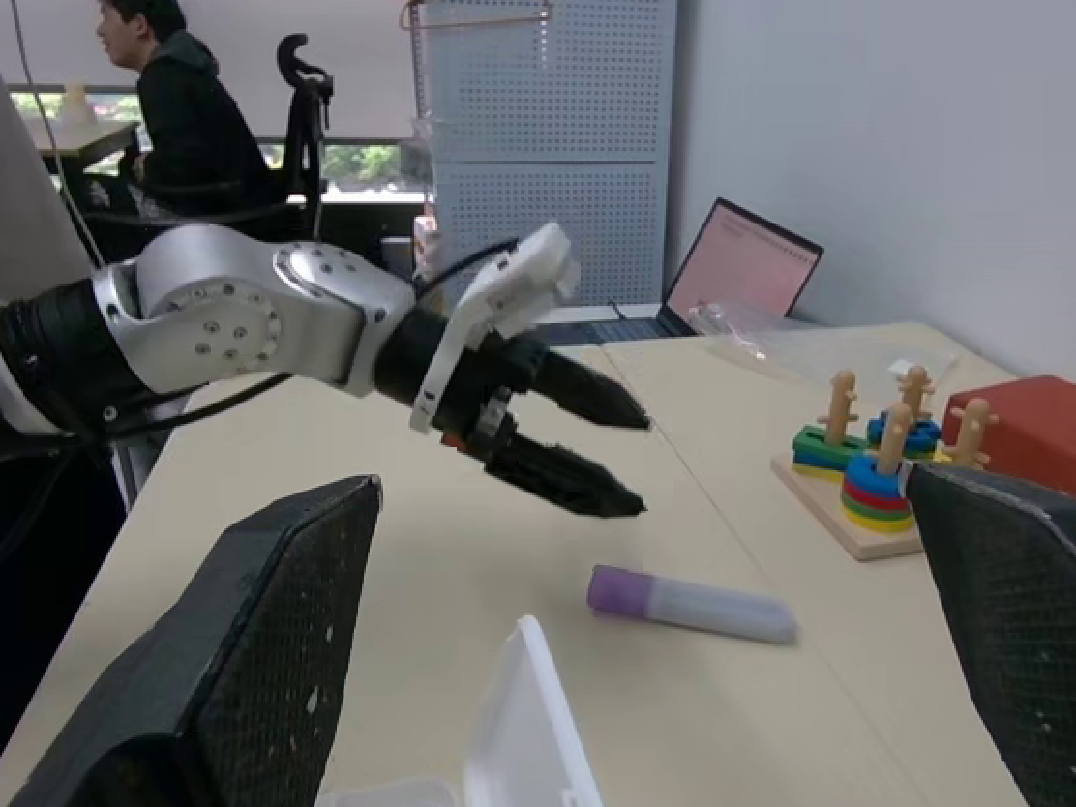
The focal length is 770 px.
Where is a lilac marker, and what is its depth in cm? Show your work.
Pixel: (622, 591)
Edge pixels: (591, 586), (796, 627)
Apparent span = sqrt((796 - 591)^2 + (627 - 586)^2) = 209 px
Real span ≈ 11.3 cm
Distance from the camera = focal length * real span / apparent span = 770 * 11.3 / 209 = 41.6 cm
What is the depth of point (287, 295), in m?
0.324
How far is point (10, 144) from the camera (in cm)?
65.8
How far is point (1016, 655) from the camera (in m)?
0.077
